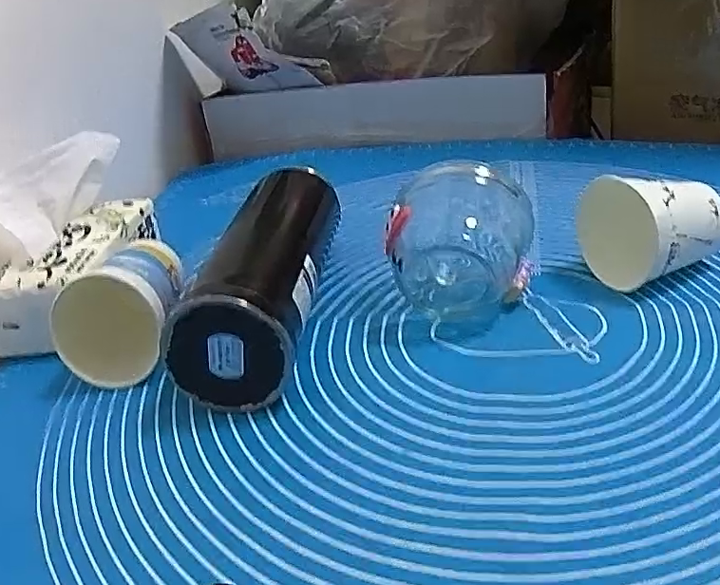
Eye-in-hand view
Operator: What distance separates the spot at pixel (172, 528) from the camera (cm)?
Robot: 29.3
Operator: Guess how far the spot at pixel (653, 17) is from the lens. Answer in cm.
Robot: 65.5
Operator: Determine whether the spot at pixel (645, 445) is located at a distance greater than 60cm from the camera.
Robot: No
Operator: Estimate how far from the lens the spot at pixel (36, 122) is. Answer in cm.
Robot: 52.0
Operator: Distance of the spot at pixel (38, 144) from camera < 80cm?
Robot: Yes
